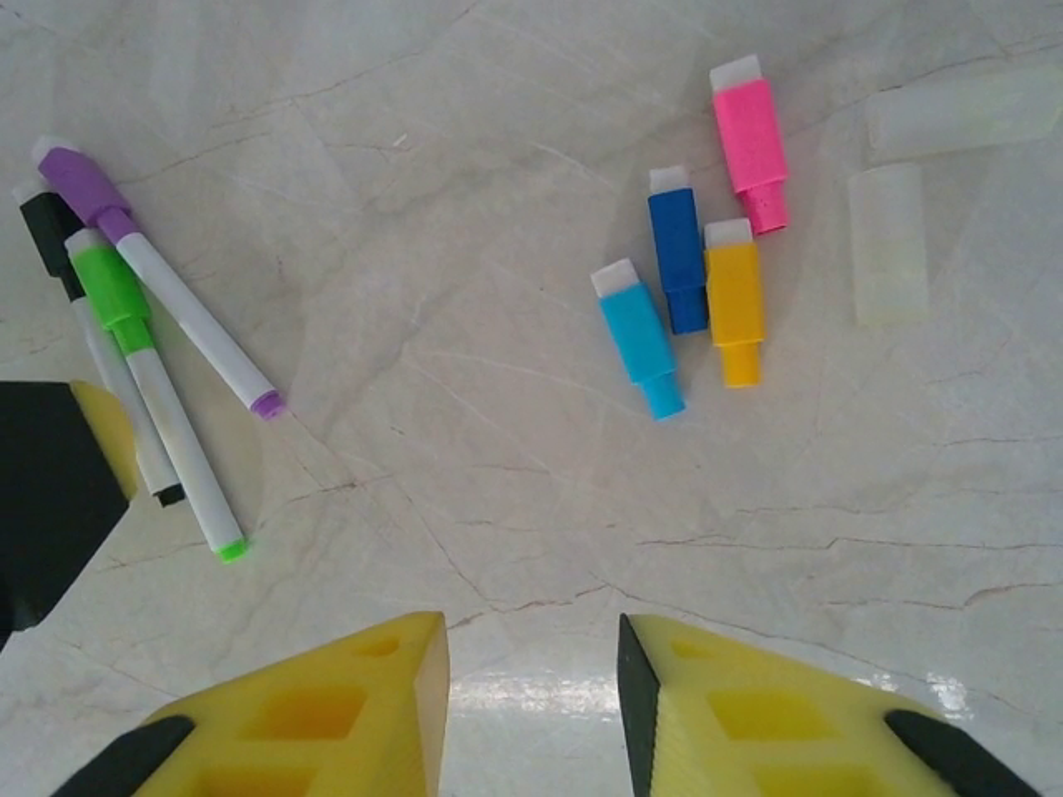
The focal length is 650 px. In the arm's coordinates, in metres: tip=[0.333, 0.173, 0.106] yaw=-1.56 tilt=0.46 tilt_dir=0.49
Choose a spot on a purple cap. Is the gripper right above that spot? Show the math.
Purple cap: at (75, 175)
Spot straight below the gripper: (606, 507)
Gap right in the image ≈ -0.162 m
Gap up in the image ≈ 0.101 m
Image right, in the arm's axes = (cos(yaw), sin(yaw)) = (cos(-1.56), sin(-1.56)) = (0.011, -1.000)
Image up, in the arm's axes = (-sin(yaw), cos(yaw)) = (1.000, 0.011)
Move = gap right * image right + gap up * image up = -0.162 * (0.011, -1.000) + 0.101 * (1.000, 0.011) = (0.099, 0.163) m
Target = tip + move = (0.333, 0.173) + (0.099, 0.163) = (0.432, 0.336) m
Distance to move = sqrt(0.099^2 + 0.163^2) = 0.191 m
Lined up (within 0.02 m)? 0.191 >= 0.02, so no
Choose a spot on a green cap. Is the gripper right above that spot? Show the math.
Green cap: at (108, 281)
Spot straight below the gripper: (606, 507)
Gap right in the image ≈ -0.153 m
Gap up in the image ≈ 0.068 m
Image right, in the arm's axes = (cos(yaw), sin(yaw)) = (cos(-1.56), sin(-1.56)) = (0.011, -1.000)
Image up, in the arm's axes = (-sin(yaw), cos(yaw)) = (1.000, 0.011)
Move = gap right * image right + gap up * image up = -0.153 * (0.011, -1.000) + 0.068 * (1.000, 0.011) = (0.066, 0.154) m
Target = tip + move = (0.333, 0.173) + (0.066, 0.154) = (0.399, 0.327) m
Distance to move = sqrt(0.066^2 + 0.154^2) = 0.168 m
Lined up (within 0.02 m)? 0.168 >= 0.02, so no
